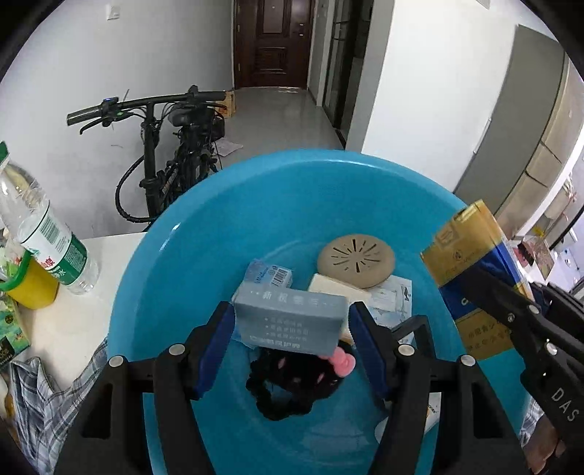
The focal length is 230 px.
Q: Give me the direct distance from the surface at (273,435) to the surface at (427,181). In cm, please.
A: 29.5 cm
Q: So how far away from us is the surface at (154,124) in this picture? In cm, please.
A: 46.5 cm
Q: I'd like the distance from the camera to the surface at (435,313). In cm, please.
A: 20.7 cm
